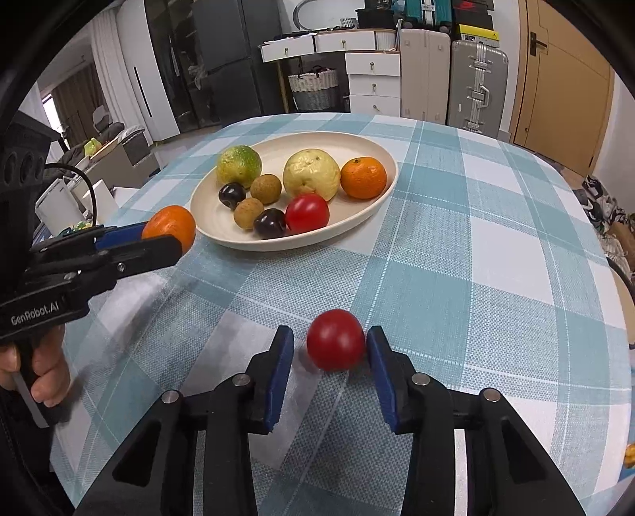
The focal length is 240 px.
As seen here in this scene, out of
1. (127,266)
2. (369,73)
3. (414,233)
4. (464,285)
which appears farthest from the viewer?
(369,73)

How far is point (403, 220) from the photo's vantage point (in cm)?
20.7

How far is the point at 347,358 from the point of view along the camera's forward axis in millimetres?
116

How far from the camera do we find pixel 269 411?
2.67 inches

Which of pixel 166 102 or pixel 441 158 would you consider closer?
pixel 441 158

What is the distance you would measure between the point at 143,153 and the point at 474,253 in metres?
2.035

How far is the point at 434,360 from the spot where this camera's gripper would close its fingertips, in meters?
0.065

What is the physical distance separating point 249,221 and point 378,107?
1.765 metres

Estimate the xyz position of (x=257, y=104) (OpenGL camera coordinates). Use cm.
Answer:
(-61.2, 145.8, -166.5)

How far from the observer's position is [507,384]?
0.110 meters

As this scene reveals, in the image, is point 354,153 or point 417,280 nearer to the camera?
point 417,280

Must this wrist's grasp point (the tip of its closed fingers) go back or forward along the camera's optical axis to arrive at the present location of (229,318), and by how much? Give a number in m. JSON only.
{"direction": "forward", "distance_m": 0.032}

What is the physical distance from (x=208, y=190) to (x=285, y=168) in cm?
10.4

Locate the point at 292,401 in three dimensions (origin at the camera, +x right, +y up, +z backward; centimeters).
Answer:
(-2.0, -7.3, -12.4)

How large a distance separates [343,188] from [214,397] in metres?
0.198

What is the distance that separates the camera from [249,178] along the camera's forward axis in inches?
9.15

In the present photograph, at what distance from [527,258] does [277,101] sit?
2.303m

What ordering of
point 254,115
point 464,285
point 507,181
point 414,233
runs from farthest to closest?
point 254,115
point 507,181
point 414,233
point 464,285

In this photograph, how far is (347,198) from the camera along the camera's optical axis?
0.225 m

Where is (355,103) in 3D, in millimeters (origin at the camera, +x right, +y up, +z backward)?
(208, 1276, -1493)

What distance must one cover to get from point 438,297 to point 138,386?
23.4 centimetres

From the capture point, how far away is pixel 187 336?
15.4 cm

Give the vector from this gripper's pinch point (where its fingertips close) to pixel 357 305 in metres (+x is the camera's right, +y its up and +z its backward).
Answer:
(0.018, 0.015, -0.030)

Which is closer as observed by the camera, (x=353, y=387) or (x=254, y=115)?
(x=353, y=387)

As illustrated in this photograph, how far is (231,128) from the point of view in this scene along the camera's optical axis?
48.8cm

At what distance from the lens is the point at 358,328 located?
12.3 centimetres

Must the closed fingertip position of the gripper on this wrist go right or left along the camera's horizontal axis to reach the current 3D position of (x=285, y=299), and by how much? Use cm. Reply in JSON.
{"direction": "left", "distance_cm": 3.1}
